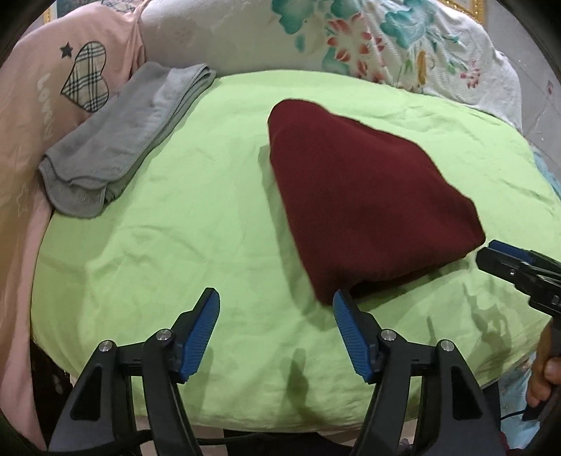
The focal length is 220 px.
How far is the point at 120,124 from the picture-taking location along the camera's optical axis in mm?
325

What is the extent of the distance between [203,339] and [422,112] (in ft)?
2.027

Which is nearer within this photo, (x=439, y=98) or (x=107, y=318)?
(x=107, y=318)

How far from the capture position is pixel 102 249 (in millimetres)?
213

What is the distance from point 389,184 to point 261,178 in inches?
6.37

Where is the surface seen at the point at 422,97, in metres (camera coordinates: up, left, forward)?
(0.416, -0.437, 0.438)

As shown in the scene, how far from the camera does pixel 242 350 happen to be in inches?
6.31

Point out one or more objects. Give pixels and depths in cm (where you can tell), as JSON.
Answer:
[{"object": "pink pillow", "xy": [46, 116]}, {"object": "folded grey cloth", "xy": [119, 140], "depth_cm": 28.7}, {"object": "sweater", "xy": [364, 200], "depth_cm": 16.6}]

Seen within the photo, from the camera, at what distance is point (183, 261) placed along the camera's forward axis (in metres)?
0.207

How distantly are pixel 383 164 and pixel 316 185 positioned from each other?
0.070 m

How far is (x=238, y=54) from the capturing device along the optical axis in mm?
429

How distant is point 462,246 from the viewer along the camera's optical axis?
0.178m

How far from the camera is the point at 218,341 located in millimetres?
164

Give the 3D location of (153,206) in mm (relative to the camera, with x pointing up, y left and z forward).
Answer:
(40, 163, 253)

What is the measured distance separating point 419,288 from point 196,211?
10.29 inches

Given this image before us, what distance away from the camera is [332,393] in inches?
5.42

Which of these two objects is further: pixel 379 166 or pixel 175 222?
pixel 175 222

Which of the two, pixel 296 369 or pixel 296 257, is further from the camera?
pixel 296 257
